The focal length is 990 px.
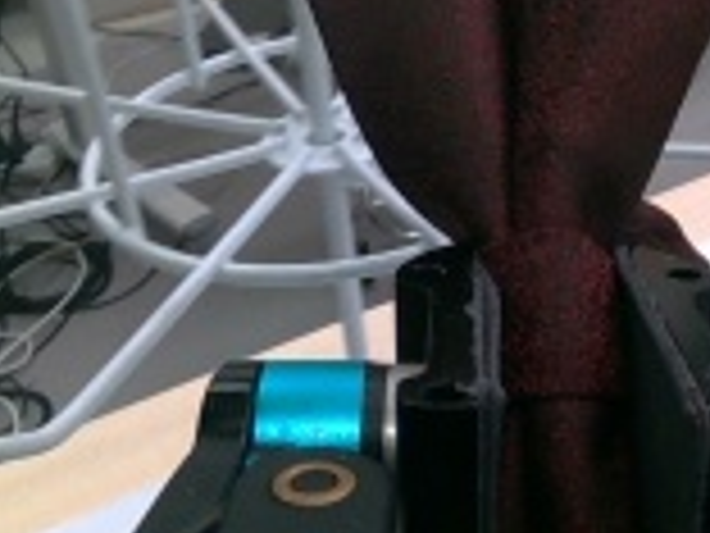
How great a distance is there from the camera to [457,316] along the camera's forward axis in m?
0.084

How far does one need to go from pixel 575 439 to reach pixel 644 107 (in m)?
0.031

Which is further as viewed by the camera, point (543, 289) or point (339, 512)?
point (543, 289)

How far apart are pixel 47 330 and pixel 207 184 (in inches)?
18.41

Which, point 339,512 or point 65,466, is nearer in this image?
point 339,512

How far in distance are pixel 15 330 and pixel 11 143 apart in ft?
1.907

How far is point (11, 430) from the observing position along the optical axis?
1398 mm

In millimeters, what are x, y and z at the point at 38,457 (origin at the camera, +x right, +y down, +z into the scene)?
(-143, 87, 464)

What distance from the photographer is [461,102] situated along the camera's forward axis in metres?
0.088

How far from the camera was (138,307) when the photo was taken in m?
1.605

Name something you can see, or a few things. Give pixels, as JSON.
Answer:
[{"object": "dark red bow tie", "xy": [521, 34]}]

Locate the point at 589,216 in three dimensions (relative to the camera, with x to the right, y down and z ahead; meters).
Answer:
(0.022, -0.005, 0.091)

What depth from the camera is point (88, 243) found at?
5.763ft

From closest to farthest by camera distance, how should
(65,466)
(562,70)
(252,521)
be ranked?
(252,521) < (562,70) < (65,466)

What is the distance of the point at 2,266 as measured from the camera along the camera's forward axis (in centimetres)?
170.9

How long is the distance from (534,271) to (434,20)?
0.95 inches

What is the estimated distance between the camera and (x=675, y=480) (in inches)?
2.97

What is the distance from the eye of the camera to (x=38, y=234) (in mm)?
1782
